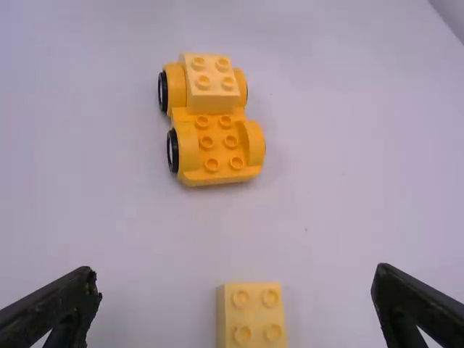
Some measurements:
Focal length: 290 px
(1) The gripper must shift which way to line up with the paler block at column 214, row 98, left or right? Use a full sentence.
Solution: Measured against the claw, the paler block at column 214, row 98 lies left.
(2) Is the loose brick at column 251, row 316 at a distance of less than 80 mm from the tips of the gripper fingers? Answer yes or no.
Solution: yes
(3) what depth is the paler block at column 214, row 98 at
Answer in mm. Use a full sentence.
Solution: The z-distance from the camera to the paler block at column 214, row 98 is 177 mm.
